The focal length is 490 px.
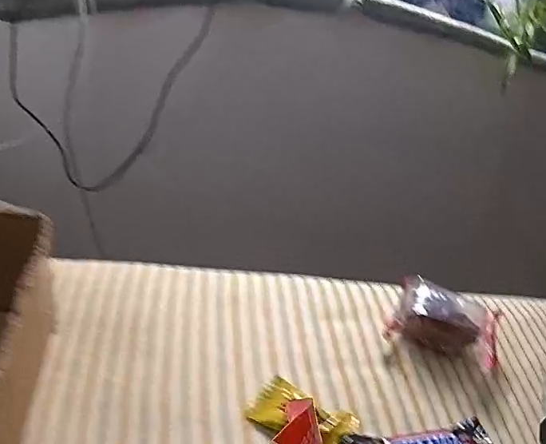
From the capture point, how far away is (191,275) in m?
0.308

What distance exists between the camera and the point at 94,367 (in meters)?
0.227

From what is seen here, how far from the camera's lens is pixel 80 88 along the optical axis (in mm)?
554

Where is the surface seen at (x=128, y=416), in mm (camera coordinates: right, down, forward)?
(-67, 86, 205)

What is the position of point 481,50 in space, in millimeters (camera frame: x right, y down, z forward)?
(275, -248, 602)

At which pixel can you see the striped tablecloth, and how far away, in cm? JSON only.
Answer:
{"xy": [150, 370], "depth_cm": 23.2}

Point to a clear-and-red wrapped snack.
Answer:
[441,323]

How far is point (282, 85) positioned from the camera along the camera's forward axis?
1.958 ft

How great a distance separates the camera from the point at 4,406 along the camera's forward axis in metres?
0.145

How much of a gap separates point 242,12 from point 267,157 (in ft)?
0.637

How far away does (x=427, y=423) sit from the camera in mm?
235

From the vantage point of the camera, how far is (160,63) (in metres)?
0.559

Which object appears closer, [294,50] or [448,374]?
[448,374]

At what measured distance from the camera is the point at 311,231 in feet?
2.311

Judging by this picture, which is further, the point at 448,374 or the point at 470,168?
the point at 470,168

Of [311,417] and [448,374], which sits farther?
[448,374]

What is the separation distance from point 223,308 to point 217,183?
14.90 inches

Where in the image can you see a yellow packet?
(274,406)

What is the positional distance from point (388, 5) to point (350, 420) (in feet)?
1.693
